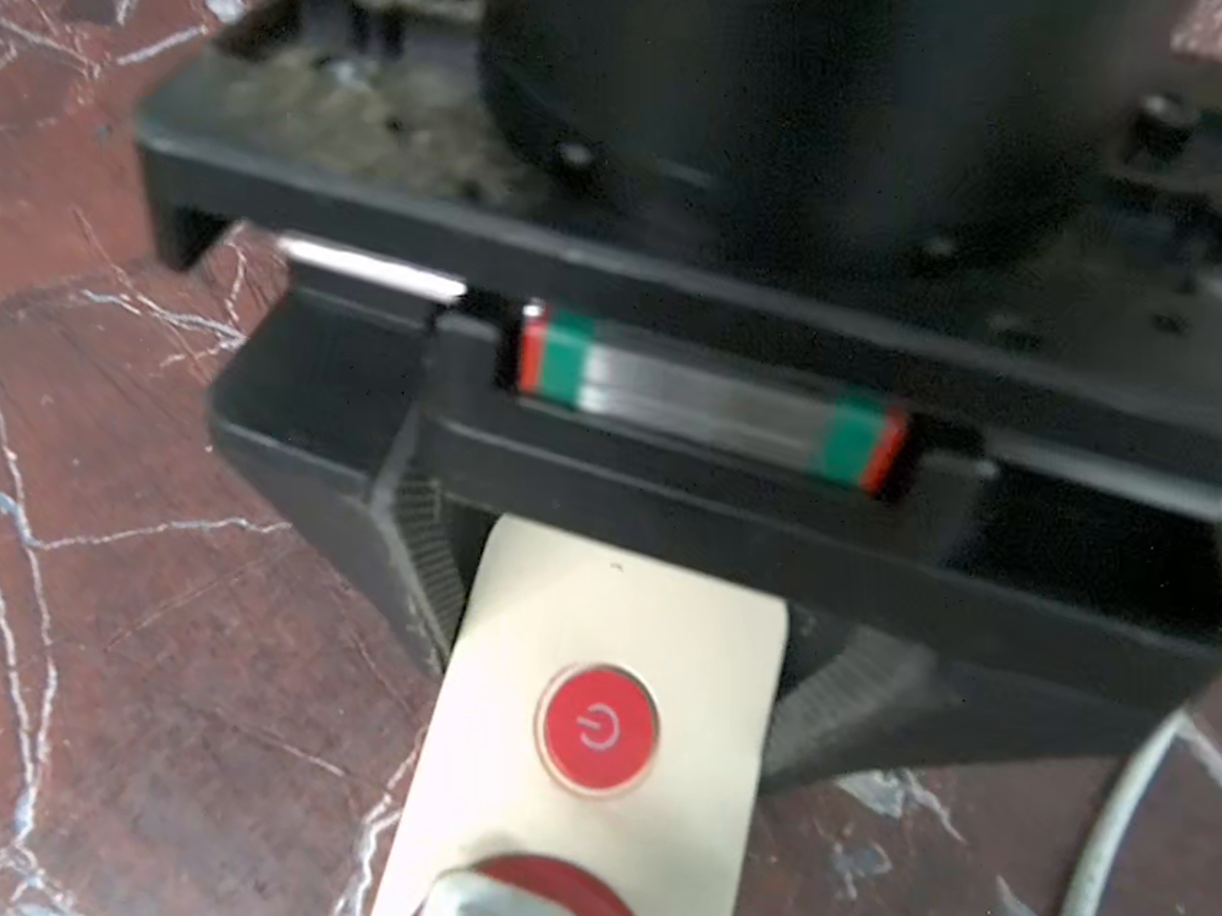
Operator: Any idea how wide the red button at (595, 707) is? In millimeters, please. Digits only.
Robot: 16
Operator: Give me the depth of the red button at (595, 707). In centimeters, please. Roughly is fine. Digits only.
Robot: 14
